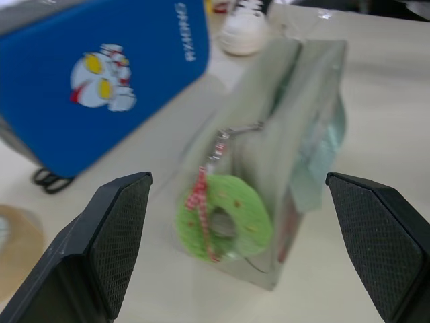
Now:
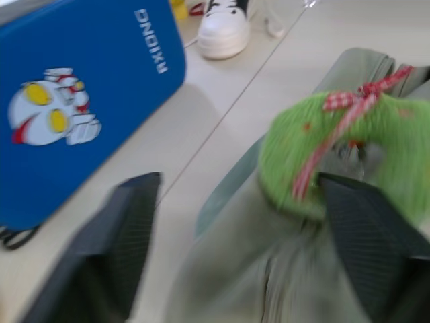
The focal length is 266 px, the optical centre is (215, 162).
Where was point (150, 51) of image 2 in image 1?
[182, 40]
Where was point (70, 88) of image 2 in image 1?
[118, 63]
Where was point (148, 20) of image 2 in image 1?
[186, 14]
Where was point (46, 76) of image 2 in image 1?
[101, 49]
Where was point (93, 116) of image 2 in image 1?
[132, 90]
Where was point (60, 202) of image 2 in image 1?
[94, 159]
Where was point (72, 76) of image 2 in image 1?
[121, 53]
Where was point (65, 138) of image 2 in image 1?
[108, 105]
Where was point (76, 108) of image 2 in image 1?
[120, 80]
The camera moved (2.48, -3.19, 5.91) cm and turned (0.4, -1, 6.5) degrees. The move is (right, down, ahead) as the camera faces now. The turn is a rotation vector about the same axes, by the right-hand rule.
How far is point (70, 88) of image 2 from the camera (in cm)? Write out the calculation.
Match in image 1: (118, 63)
Lens distortion: small
Corrected for the turn = (118, 63) rotated by (-0.4, 1, -6.5) degrees = (113, 77)
Parallax in x = 113 - 70 = 43 px
Pixels from centre = 113 - 215 = -102 px
Depth = (focal length * move right - pixels from centre * move ahead) / parallax = (266 * 2.48 - (-102) * 5.91) / 43 = (659.68 - (-602.82)) / 43 = 1262.5 / 43 = 29.4 cm
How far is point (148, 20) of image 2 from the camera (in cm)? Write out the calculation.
Match in image 1: (186, 14)
Lens distortion: small
Corrected for the turn = (186, 14) rotated by (-0.4, 1, -6.5) degrees = (174, 21)
Parallax in x = 174 - 148 = 26 px
Pixels from centre = 174 - 215 = -41 px
Depth = (focal length * move right - pixels from centre * move ahead) / parallax = (266 * 2.48 - (-41) * 5.91) / 26 = (659.68 - (-242.31)) / 26 = 901.99 / 26 = 34.7 cm
